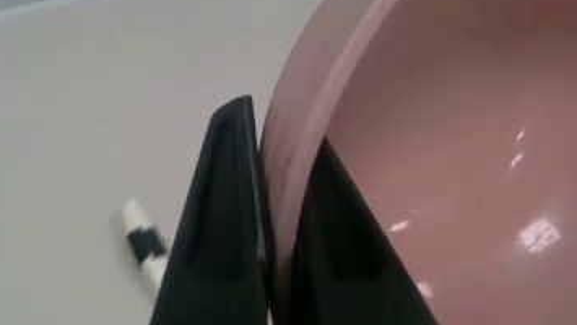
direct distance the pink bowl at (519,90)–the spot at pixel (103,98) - 42 cm
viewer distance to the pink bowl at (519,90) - 15 cm
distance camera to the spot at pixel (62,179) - 42 cm
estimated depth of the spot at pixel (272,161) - 9 cm
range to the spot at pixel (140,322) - 35 cm
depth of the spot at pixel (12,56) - 52 cm
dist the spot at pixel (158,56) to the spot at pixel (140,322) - 31 cm
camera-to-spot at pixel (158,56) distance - 56 cm
